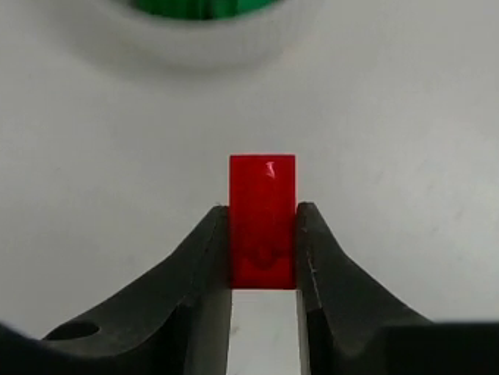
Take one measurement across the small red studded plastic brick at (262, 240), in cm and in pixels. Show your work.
Actual size ≈ 3.2 cm
Edge pixels: (262, 155), (262, 288)
Apparent size = 288 - 155 = 133 px
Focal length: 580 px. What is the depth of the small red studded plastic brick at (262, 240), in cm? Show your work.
Depth = focal length * actual size / apparent size = 580 * 3.2 / 133 = 14.0 cm
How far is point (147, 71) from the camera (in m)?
0.340
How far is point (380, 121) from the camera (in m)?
0.340
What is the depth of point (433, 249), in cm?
33.1
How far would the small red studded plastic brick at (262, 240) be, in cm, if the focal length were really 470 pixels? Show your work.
Depth = focal length * actual size / apparent size = 470 * 3.2 / 133 = 11.3 cm
